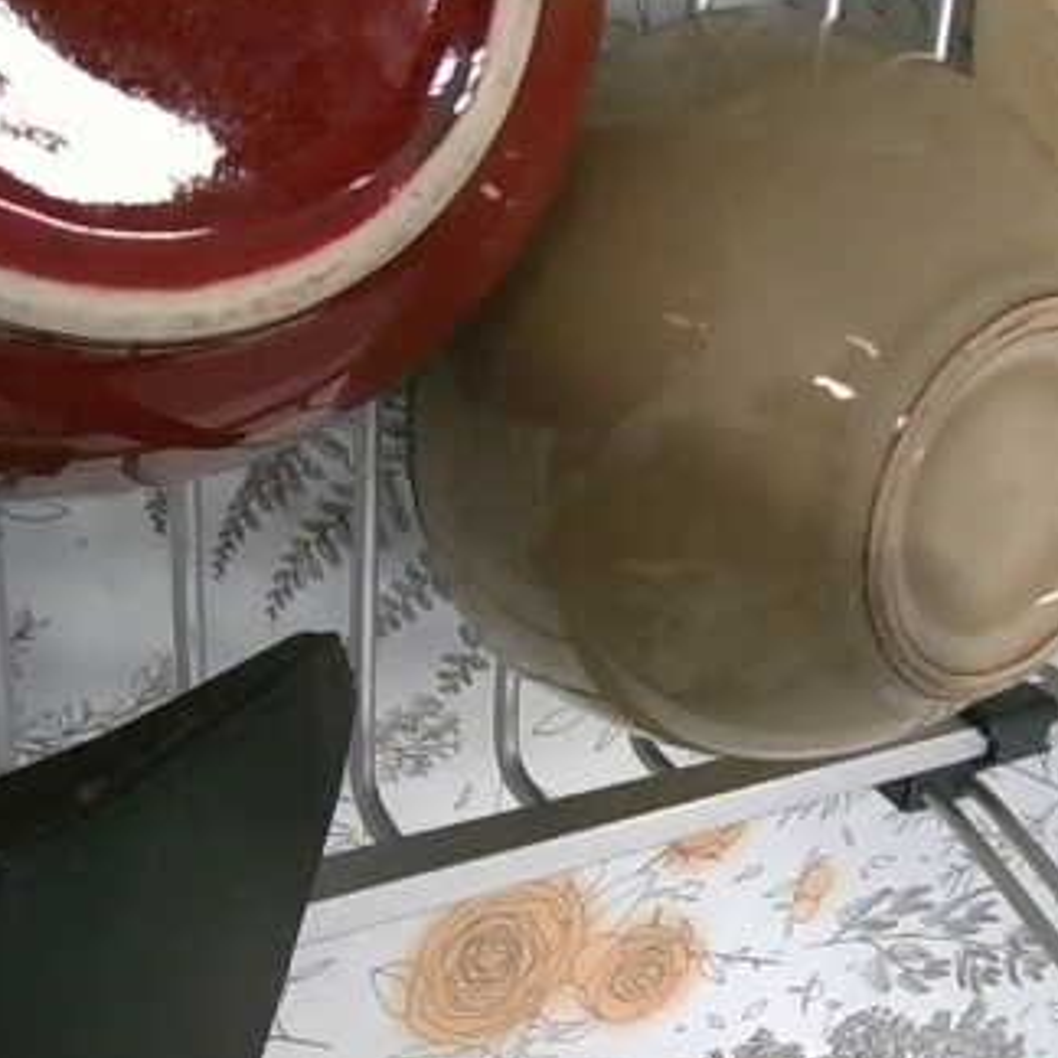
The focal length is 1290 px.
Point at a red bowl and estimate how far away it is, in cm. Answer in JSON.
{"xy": [132, 40], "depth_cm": 8.5}
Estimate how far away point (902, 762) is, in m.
0.221
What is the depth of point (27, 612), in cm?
19.8
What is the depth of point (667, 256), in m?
0.149
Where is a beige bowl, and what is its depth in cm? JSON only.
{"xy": [785, 448], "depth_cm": 14.4}
